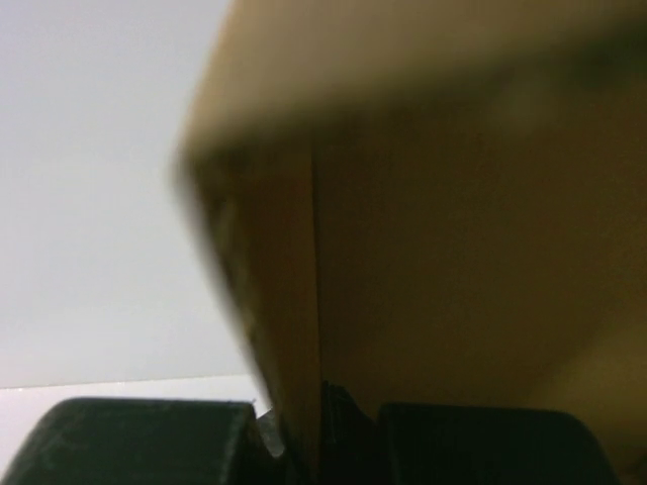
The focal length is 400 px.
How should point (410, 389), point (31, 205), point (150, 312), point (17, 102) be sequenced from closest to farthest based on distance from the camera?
point (410, 389) < point (17, 102) < point (31, 205) < point (150, 312)

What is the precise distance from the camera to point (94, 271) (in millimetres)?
569

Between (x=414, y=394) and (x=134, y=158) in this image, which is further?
(x=134, y=158)

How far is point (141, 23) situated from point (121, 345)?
492 mm

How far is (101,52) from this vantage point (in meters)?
0.432

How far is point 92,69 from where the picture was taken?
0.440m

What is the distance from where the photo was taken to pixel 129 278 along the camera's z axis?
583 mm

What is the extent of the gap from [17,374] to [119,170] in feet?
1.445

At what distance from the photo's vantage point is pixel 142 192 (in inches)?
20.27

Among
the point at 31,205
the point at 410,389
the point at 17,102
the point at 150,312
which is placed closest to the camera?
the point at 410,389

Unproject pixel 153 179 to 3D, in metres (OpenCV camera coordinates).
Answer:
(-0.216, -0.079, 0.509)

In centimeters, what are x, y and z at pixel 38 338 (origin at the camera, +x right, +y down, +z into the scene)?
(-45.4, 15.7, 63.2)

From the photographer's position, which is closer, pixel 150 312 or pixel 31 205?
pixel 31 205

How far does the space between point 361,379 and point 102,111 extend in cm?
44.8

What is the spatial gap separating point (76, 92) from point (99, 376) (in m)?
0.492

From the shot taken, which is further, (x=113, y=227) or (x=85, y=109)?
(x=113, y=227)

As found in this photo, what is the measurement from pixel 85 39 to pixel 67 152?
13.3cm

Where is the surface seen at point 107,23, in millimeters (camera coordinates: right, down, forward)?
(-227, -232, 418)

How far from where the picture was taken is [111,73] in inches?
17.51

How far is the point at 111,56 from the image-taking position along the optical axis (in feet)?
1.428

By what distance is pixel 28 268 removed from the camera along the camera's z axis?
55.8 cm

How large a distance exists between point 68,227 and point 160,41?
276 mm

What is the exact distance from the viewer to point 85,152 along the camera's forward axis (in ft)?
1.577
